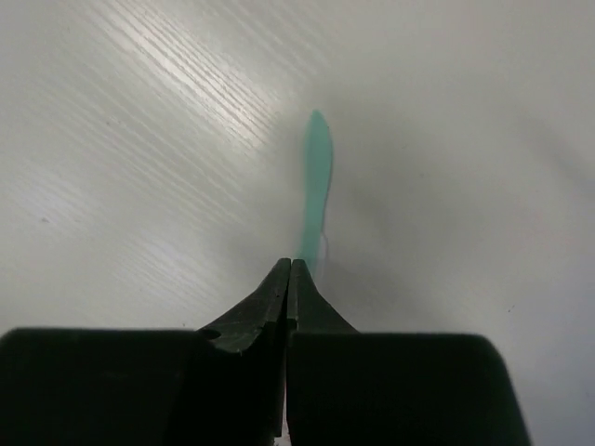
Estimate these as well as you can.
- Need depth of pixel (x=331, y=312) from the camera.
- 91 millimeters
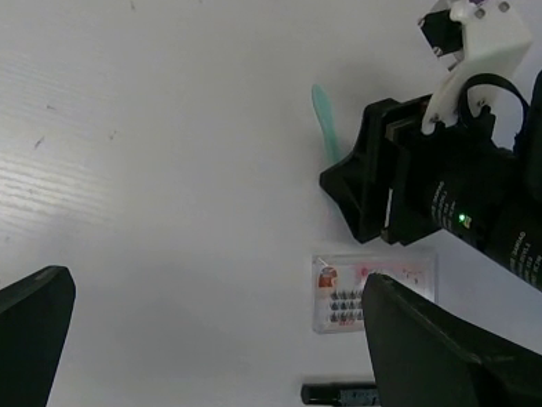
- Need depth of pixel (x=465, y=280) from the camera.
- 498 millimeters
